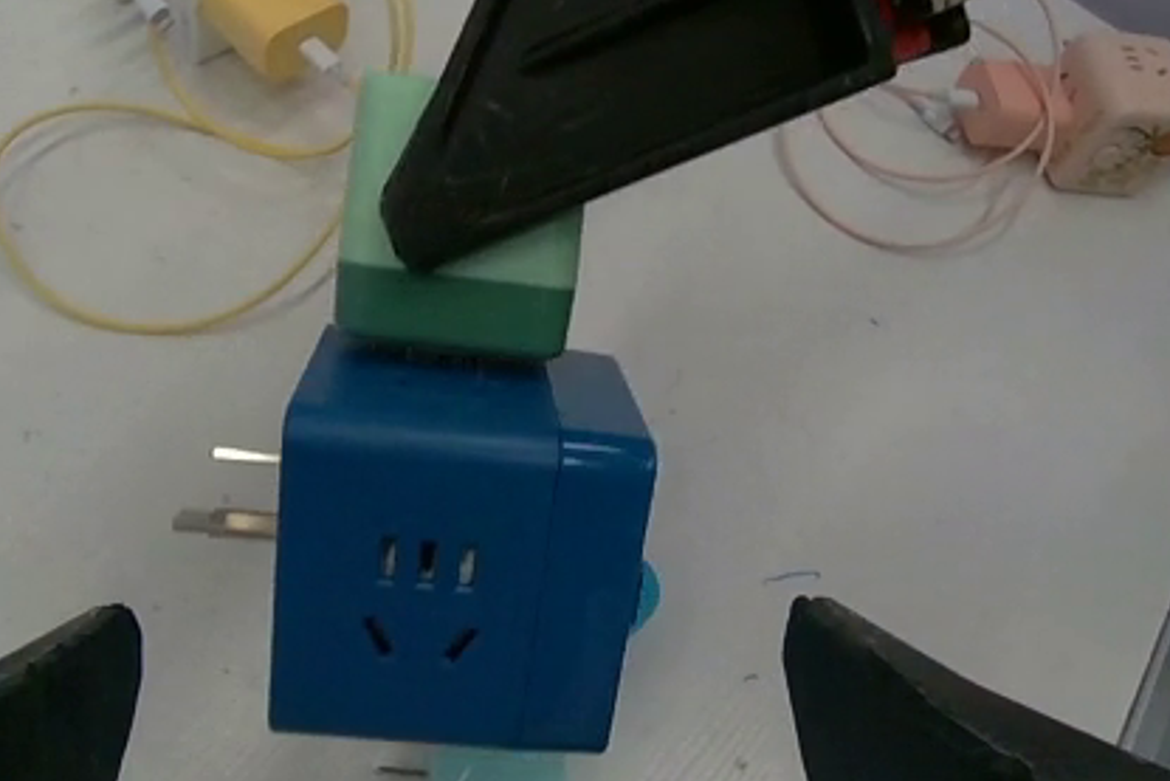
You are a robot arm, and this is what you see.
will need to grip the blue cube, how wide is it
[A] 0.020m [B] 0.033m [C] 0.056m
C
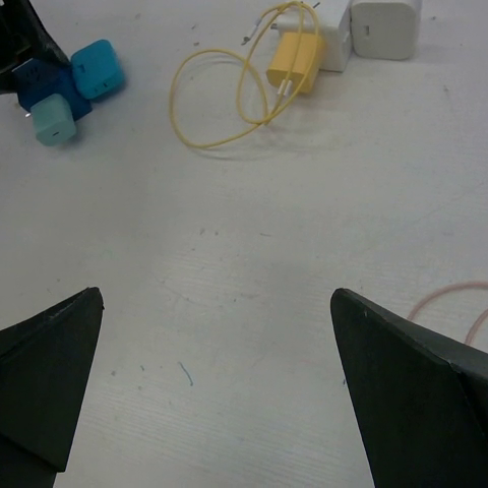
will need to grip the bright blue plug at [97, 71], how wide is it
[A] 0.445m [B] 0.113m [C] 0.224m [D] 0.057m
D
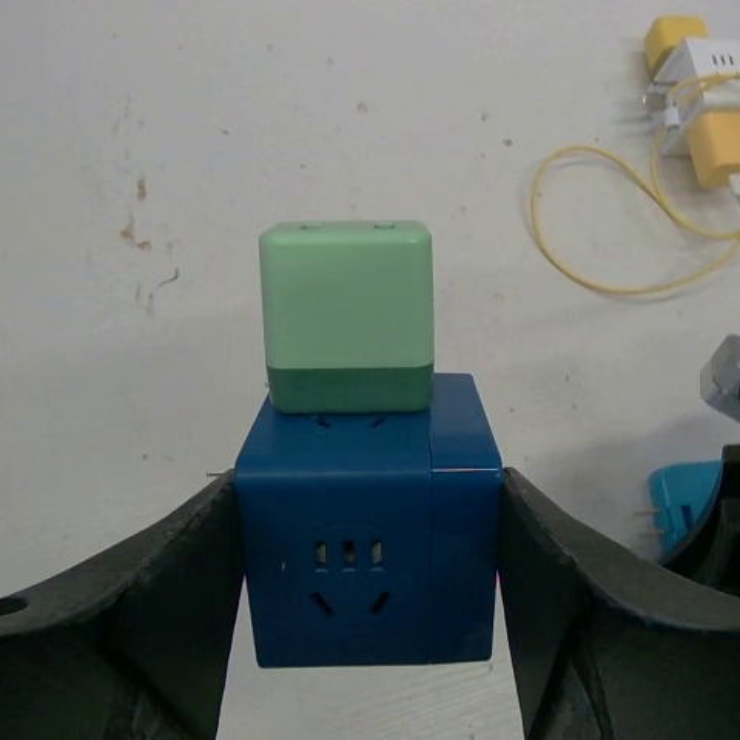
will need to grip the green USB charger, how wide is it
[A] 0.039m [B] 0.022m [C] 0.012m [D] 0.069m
A
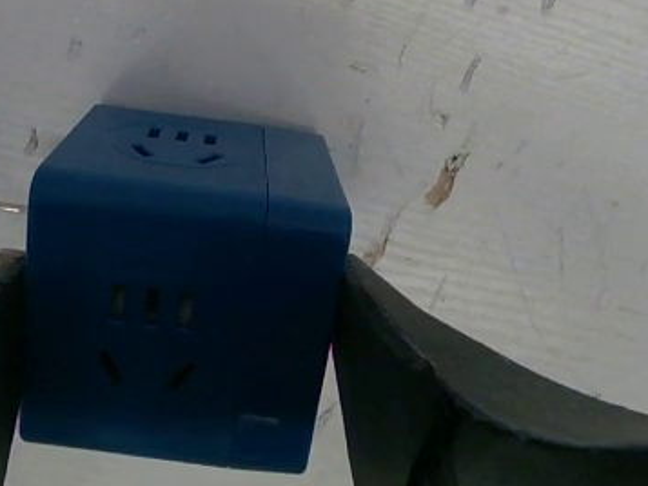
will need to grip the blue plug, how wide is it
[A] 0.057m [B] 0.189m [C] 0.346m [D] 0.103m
A
